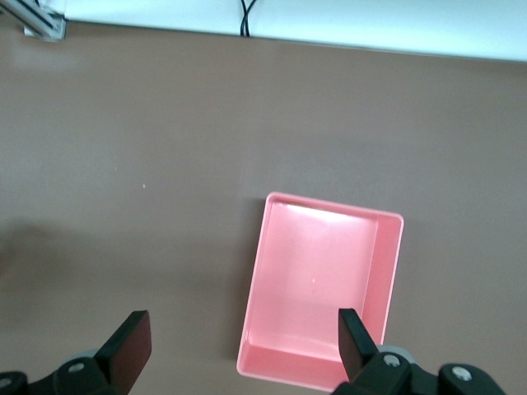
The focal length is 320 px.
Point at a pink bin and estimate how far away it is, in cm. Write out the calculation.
Location: (333, 206)
Endpoints: (251, 282), (388, 307)
Span in pixels = √((388 − 251)² + (307 − 282)²) = 139 px
Real span ≈ 25.5 cm
Distance from the camera = focal length × real span / span in pixels = 320 × 25.5 / 139 = 58.7 cm
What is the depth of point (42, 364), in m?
0.656
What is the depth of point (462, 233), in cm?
63.8
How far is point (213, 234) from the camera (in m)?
0.652
